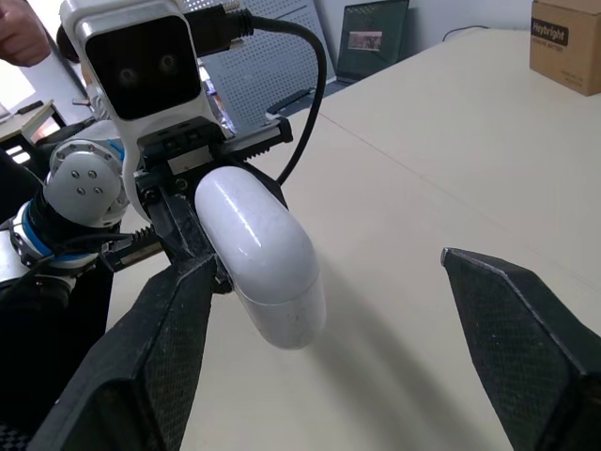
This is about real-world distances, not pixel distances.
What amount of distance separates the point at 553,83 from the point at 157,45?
51.5 cm

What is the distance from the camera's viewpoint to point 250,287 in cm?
8.7

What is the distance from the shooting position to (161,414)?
6.2 cm

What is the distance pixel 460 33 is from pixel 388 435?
0.827m

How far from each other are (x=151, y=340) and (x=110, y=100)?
122mm

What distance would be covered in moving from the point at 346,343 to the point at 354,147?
0.317m

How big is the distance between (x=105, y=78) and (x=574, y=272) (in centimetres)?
30.1

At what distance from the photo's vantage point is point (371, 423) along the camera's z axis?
0.222 m

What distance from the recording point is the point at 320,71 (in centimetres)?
21.6

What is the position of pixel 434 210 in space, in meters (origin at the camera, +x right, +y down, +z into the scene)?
(0.127, -0.014, 0.356)

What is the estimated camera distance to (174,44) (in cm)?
14.4

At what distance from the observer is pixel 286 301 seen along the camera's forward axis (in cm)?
8.7

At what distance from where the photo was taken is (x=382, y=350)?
25.7cm

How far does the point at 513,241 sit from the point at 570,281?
0.173 feet

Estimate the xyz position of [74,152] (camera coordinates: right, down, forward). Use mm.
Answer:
(-155, -49, 244)

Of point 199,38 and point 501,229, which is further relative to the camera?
point 501,229

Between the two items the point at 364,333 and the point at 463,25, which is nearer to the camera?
the point at 364,333

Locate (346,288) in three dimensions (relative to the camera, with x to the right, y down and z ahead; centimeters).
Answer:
(3.7, 5.4, 31.3)

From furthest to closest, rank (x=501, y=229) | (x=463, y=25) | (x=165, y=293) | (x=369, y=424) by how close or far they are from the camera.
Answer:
(x=463, y=25) > (x=501, y=229) > (x=369, y=424) > (x=165, y=293)

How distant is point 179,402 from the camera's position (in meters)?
0.070

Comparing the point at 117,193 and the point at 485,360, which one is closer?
the point at 485,360

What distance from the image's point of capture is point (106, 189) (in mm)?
255

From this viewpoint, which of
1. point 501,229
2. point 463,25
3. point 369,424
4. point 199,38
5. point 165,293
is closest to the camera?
point 165,293
